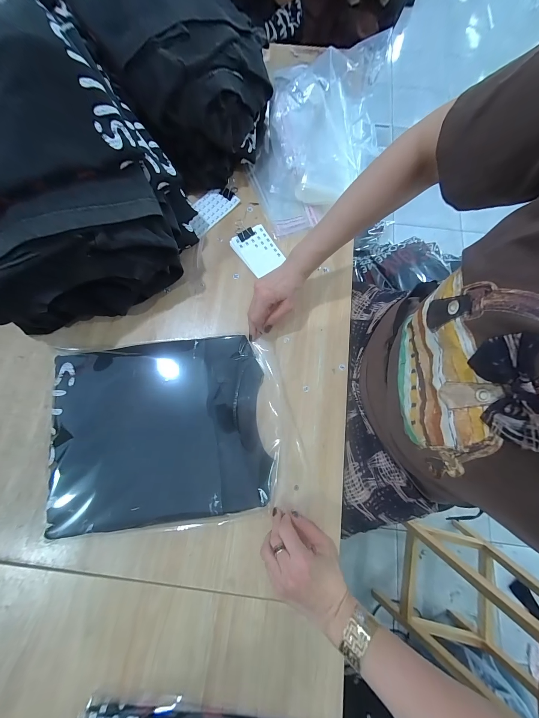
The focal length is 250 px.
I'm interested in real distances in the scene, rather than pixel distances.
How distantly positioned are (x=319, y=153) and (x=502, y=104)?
0.355 meters

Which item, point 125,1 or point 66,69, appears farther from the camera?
point 125,1

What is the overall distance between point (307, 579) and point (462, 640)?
1.009m

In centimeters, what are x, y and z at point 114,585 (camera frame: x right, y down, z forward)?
(-21.9, 32.0, 35.0)

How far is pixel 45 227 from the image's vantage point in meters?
0.298

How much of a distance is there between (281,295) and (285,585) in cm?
38.5

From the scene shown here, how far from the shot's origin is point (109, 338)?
443mm

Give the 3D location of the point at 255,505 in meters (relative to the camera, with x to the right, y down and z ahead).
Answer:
(-0.022, 0.219, 0.372)

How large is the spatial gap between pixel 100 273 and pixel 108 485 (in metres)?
0.313

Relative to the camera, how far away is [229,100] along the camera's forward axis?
426 millimetres

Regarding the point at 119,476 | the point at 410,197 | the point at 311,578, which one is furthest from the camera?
the point at 119,476

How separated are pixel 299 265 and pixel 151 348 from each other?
0.280 metres

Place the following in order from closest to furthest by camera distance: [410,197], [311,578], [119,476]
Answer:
[311,578] → [410,197] → [119,476]

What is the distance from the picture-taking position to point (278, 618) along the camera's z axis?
0.349 meters

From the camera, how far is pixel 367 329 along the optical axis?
43.3cm

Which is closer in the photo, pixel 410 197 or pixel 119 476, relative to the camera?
pixel 410 197

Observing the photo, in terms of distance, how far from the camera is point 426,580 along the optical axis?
100.4 cm

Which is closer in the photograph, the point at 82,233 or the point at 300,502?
the point at 82,233

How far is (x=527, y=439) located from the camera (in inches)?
6.22

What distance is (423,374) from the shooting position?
0.252m

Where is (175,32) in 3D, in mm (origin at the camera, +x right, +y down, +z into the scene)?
(-141, -493, 374)

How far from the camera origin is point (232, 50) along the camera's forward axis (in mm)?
412

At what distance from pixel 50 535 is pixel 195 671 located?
269 millimetres
